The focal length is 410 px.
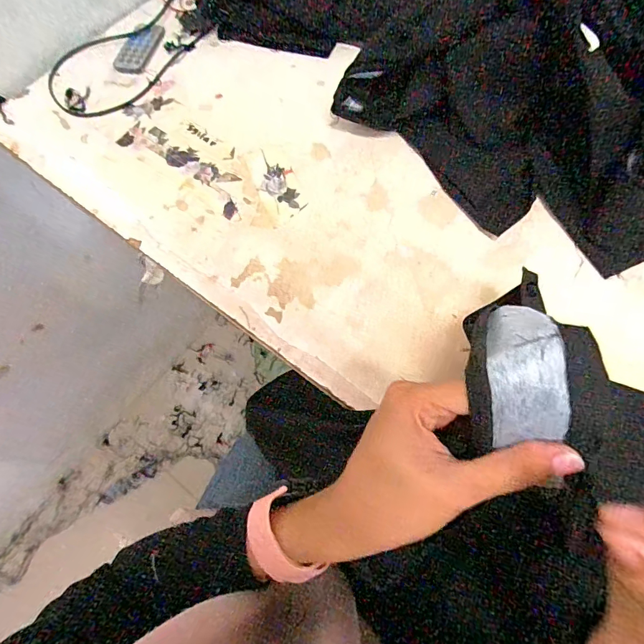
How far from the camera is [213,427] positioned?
107.7 centimetres

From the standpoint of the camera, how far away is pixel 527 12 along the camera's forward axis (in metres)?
0.389

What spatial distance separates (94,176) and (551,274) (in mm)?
473

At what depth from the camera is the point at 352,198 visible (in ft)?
1.378

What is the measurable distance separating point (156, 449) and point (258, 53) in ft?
3.014

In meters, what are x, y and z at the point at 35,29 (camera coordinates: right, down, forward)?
(-0.328, -0.334, 0.468)

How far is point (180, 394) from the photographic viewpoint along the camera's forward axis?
1.102 metres

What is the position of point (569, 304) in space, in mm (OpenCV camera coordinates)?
(225, -16, 372)

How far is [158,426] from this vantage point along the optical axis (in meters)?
1.088

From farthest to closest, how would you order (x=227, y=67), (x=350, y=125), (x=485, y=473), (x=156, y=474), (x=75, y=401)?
(x=156, y=474) > (x=75, y=401) > (x=227, y=67) > (x=350, y=125) > (x=485, y=473)

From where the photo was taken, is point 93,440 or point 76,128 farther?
point 93,440

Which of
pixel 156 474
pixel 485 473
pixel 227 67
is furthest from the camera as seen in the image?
pixel 156 474

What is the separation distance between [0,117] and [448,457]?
1.881 ft

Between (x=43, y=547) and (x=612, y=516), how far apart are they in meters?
1.227

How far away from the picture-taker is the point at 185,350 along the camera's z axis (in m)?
1.081

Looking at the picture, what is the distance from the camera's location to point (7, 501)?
36.40 inches

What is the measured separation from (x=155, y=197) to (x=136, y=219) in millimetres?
31

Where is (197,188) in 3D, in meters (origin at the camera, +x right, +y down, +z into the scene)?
(-0.132, -0.142, 0.434)

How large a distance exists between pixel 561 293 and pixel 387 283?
0.159 m

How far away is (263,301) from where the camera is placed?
38.3cm

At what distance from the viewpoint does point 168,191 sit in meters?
0.432

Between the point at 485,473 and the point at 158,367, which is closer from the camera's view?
the point at 485,473

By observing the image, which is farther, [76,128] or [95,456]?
[95,456]
